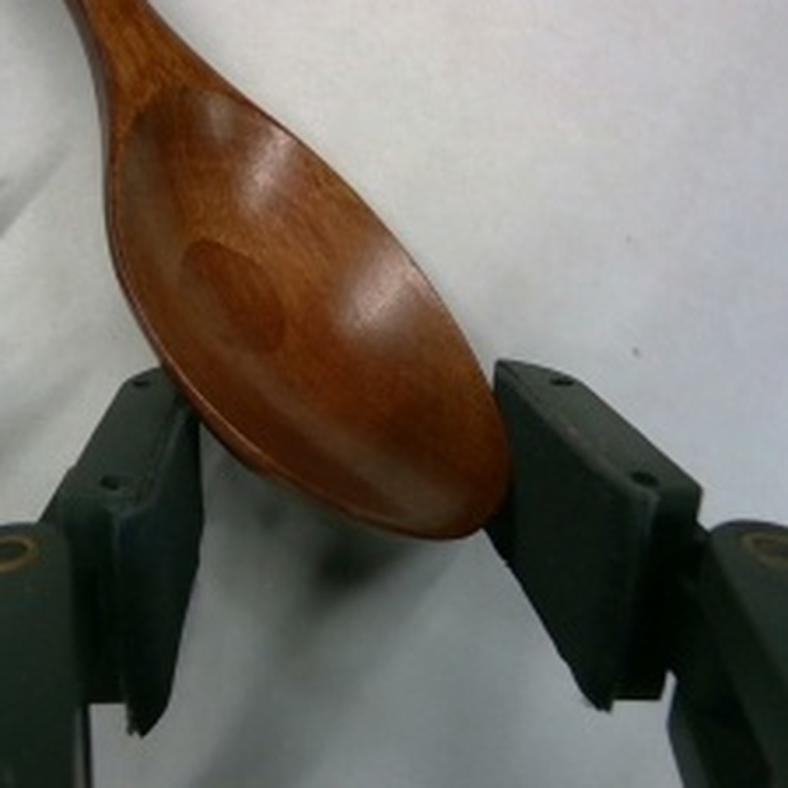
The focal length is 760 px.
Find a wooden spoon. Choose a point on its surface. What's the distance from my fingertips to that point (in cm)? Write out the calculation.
Where the fingertips would meet: at (351, 419), depth ≈ 11.4 cm
Wooden spoon: at (299, 323), depth ≈ 8.6 cm
Forward = object depth - fingertip depth = 8.6 - 11.4 = -2.8 cm
Right of the fingertips ≈ -0.8 cm
Down from the fingertips ≈ -1.3 cm
Straight-line distance = √(forward² + right² + down²) = √((-2.8)² + (-0.8)² + (-1.3)²) = 3.2 cm
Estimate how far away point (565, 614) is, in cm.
7.6
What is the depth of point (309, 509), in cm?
11.1
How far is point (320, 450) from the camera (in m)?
0.08
